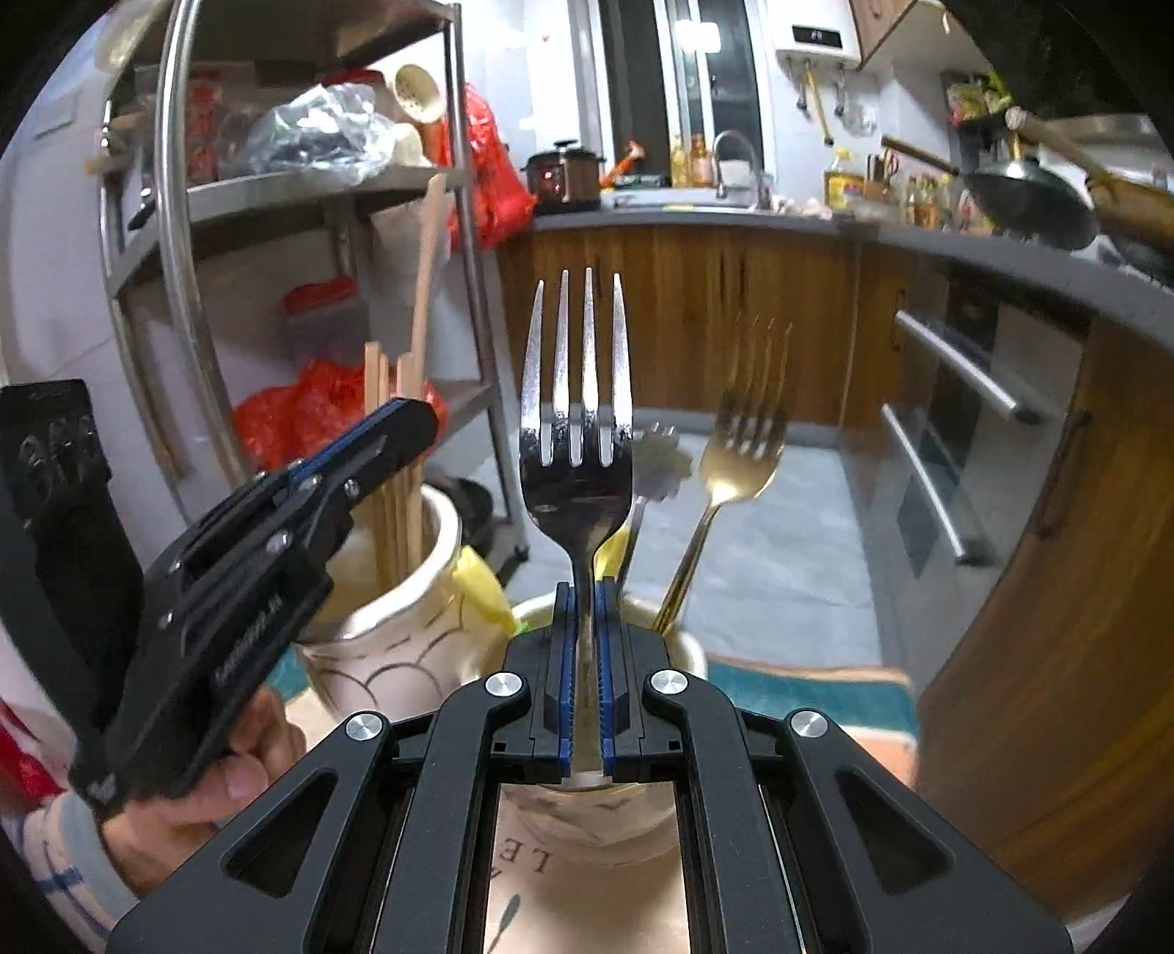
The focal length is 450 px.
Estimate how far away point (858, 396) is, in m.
1.14
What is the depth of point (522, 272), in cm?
143.3
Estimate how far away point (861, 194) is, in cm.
118.5
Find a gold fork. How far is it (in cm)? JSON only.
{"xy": [739, 461], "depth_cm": 14.2}
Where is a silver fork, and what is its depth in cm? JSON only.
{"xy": [577, 505], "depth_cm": 11.4}
